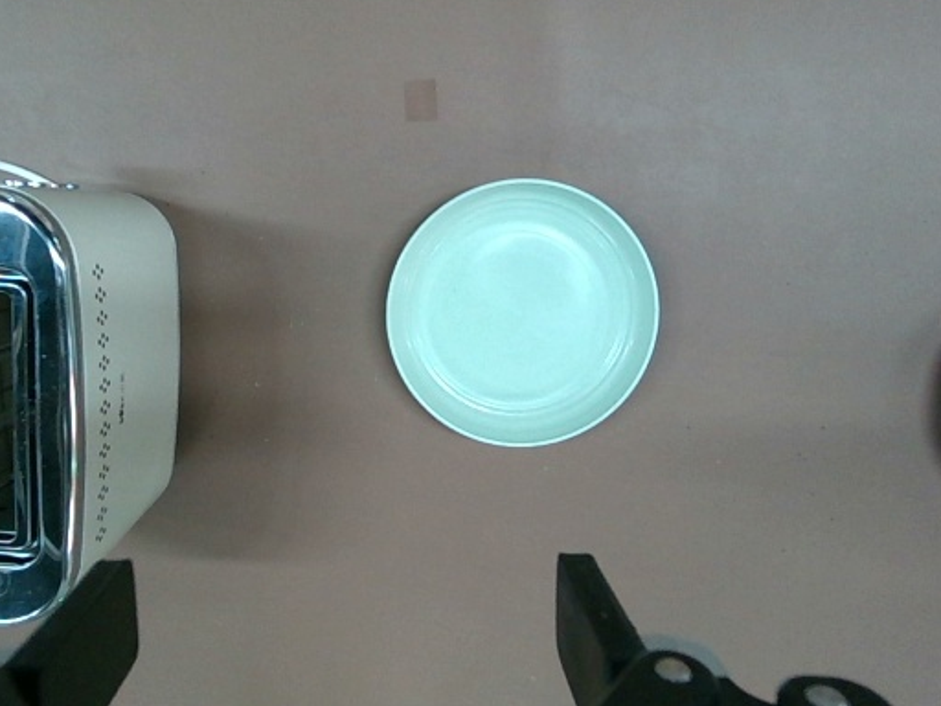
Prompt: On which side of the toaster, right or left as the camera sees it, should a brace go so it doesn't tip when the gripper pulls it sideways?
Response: right

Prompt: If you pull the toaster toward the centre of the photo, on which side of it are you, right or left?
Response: right

